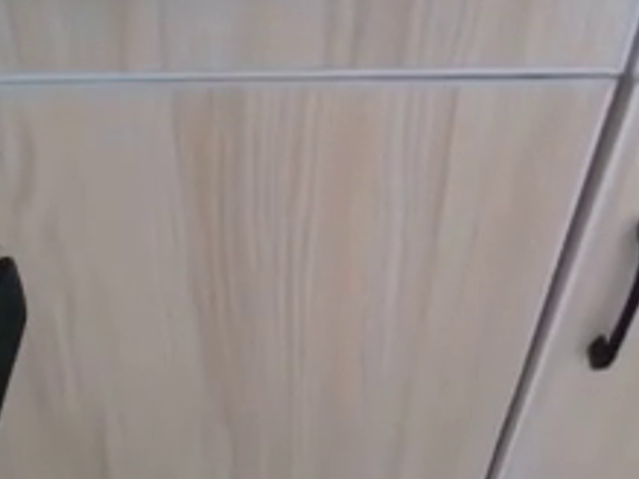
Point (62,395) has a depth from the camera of 662 mm.
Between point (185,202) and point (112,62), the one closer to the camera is point (112,62).
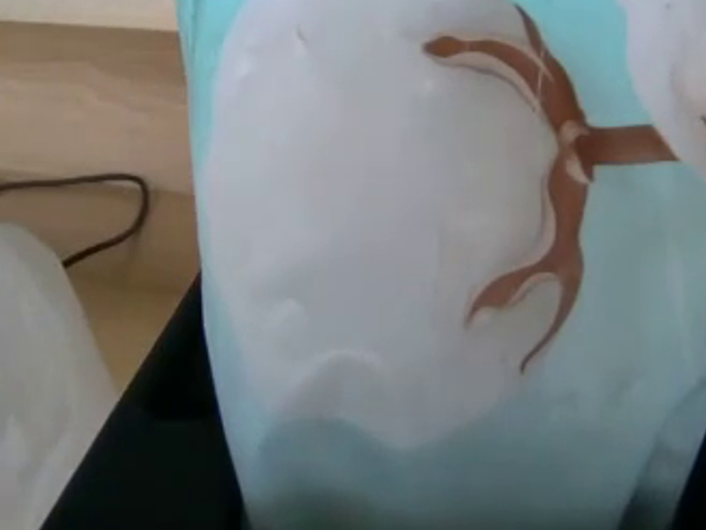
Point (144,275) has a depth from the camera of 494 mm.
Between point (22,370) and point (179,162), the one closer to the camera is point (22,370).
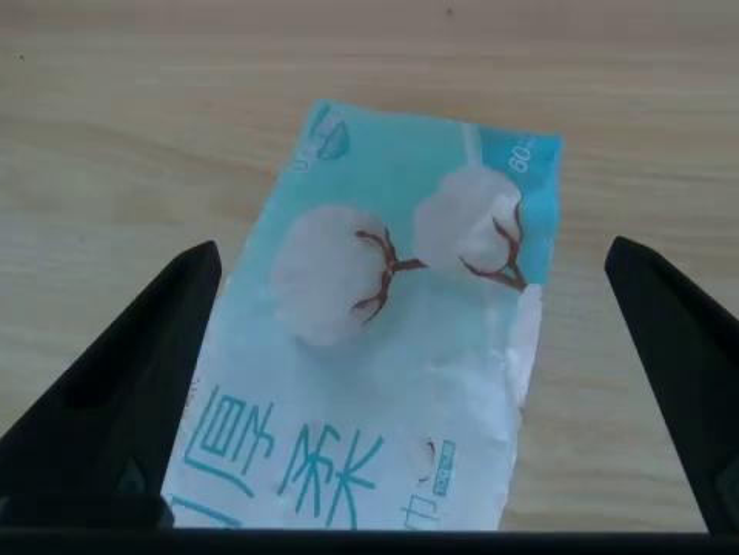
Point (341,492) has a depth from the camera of 149 mm.
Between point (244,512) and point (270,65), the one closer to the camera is point (244,512).
